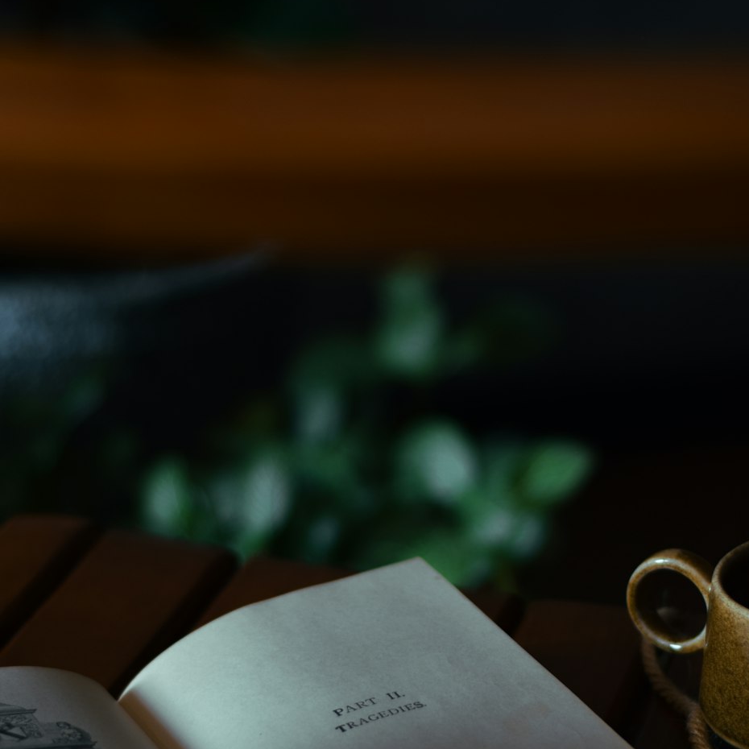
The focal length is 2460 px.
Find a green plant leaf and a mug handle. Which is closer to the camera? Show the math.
Green plant leaf: at (410, 326), depth: about 158.4 cm
Mug handle: at (651, 614), depth: about 89.8 cm
Comparison: 89.8 < 158.4
Answer: mug handle
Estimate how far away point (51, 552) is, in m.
1.017
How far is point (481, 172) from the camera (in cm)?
84.1
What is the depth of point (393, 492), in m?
1.503
